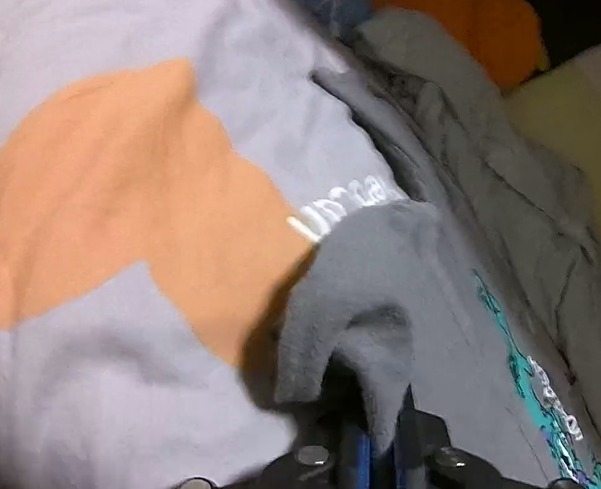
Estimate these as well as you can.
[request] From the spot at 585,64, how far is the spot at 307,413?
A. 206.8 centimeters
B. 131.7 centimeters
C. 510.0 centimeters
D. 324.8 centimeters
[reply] B
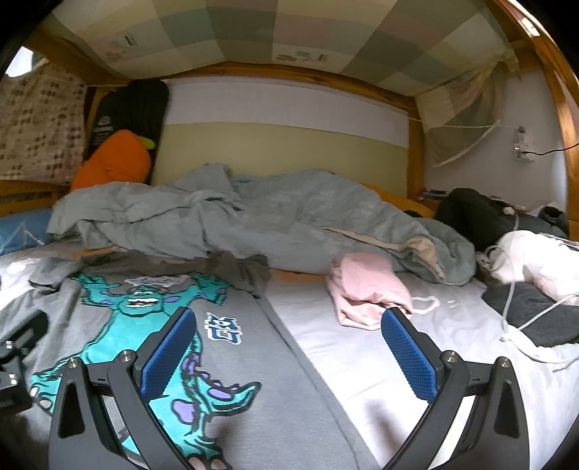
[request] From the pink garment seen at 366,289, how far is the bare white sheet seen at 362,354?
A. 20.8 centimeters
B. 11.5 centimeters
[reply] B
